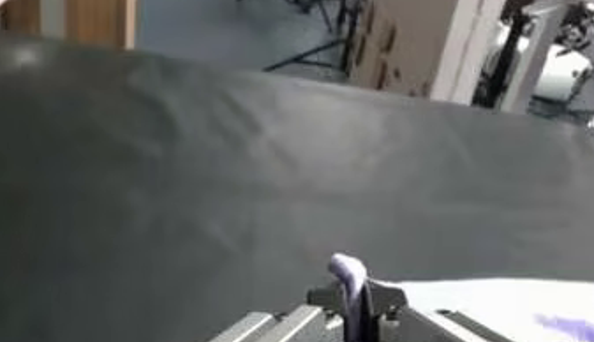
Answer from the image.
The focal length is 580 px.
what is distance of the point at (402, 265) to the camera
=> Approximately 0.380 m
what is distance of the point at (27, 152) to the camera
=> Approximately 0.407 m
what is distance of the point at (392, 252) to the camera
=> Approximately 0.389 m
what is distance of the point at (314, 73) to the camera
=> Approximately 2.634 m
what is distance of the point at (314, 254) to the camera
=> Approximately 0.374 m
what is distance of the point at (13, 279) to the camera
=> Approximately 0.313 m
